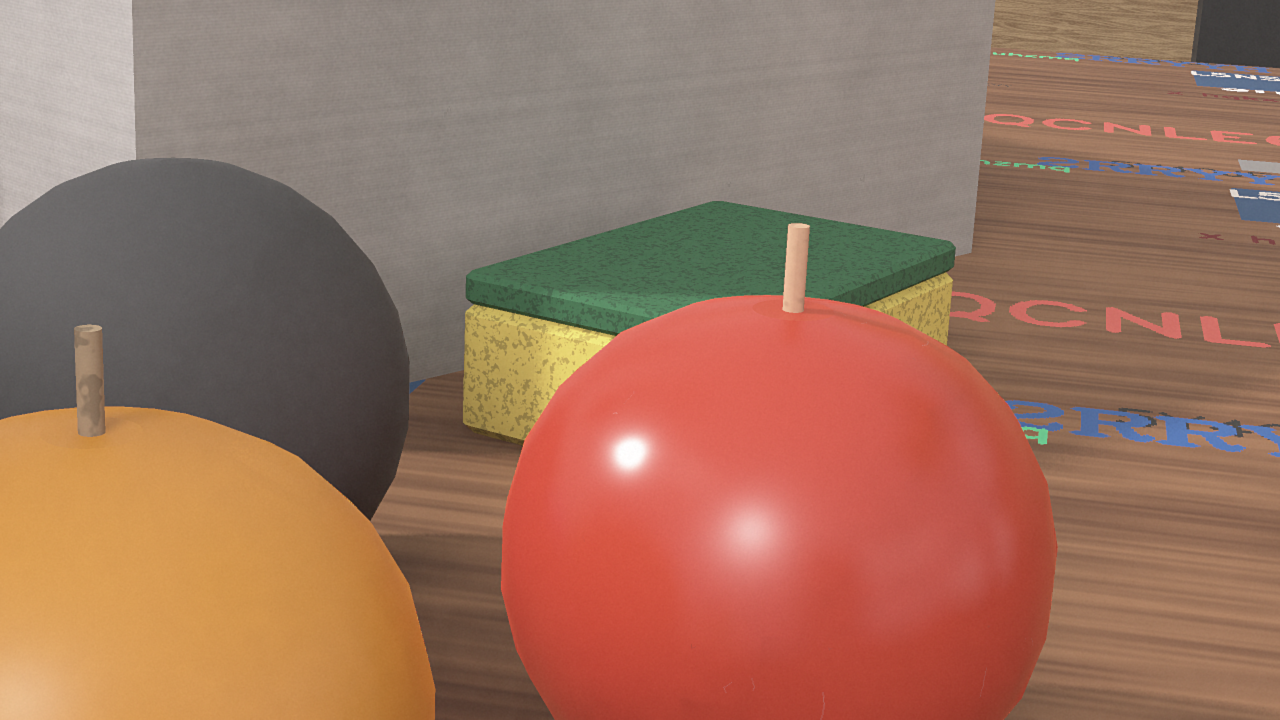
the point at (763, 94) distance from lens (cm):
46.6
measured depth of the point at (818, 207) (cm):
49.1
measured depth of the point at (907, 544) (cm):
21.2
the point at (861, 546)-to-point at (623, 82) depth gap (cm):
22.1
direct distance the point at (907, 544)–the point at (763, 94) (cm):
26.7
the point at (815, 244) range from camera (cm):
40.4
